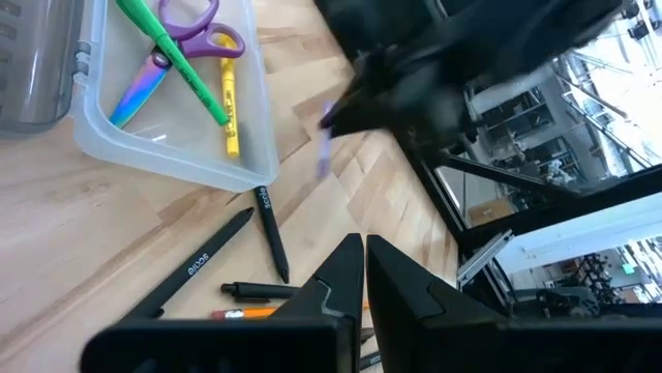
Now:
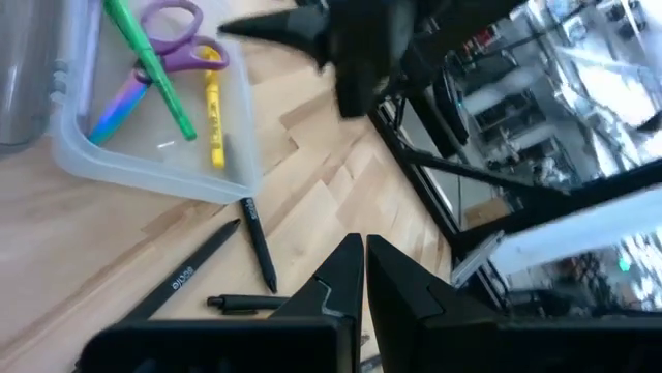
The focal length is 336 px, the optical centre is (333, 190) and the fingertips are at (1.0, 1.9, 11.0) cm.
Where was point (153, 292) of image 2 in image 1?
[169, 277]
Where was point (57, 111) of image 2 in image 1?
[79, 92]
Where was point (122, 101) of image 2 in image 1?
[140, 85]
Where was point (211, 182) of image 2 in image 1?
[226, 169]
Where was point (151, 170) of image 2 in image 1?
[168, 154]
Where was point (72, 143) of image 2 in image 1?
[94, 124]
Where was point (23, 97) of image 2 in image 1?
[45, 79]
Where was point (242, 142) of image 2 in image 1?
[257, 131]
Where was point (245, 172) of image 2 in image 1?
[260, 160]
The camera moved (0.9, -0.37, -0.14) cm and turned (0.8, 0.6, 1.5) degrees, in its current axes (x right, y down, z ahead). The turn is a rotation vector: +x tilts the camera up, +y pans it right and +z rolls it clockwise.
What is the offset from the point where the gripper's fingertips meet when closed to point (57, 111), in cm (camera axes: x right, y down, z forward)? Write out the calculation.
Same point in image 1: (79, 92)
Lens distortion: small
Without the rotation = (79, 92) rotated by (-0.8, -0.6, -1.5) degrees = (72, 103)
Parallax in x = 72 - 57 = 15 px
Pixels from centre = 72 - 333 = -261 px
Depth = (focal length * move right - pixels from centre * move ahead) / parallax = (336 * 0.9 - (-261) * (-0.14)) / 15 = (302.4 - 36.54) / 15 = 265.86 / 15 = 17.7 cm
Right of the camera ~ -14.8 cm
Down from the camera ~ -4.2 cm
Offset = (right, down, depth) - fingertips = (-14.8, -4.2, 17.7) - (1.0, 1.9, 11.0) = (-15.8, -6.1, 6.7) cm
Between the fingers? no
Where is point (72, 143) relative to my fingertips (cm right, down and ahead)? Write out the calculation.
Same point in image 1: (94, 124)
Lens distortion: small
Without the rotation = (94, 124) rotated by (-0.8, -0.6, -1.5) degrees = (88, 135)
Parallax in x = 88 - 72 = 16 px
Pixels from centre = 88 - 333 = -245 px
Depth = (focal length * move right - pixels from centre * move ahead) / parallax = (336 * 0.9 - (-245) * (-0.14)) / 16 = (302.4 - 34.3) / 16 = 268.1 / 16 = 16.8 cm
Right of the camera ~ -13.2 cm
Down from the camera ~ -2.4 cm
Offset = (right, down, depth) - fingertips = (-13.2, -2.4, 16.8) - (1.0, 1.9, 11.0) = (-14.2, -4.3, 5.8) cm
Between the fingers? no
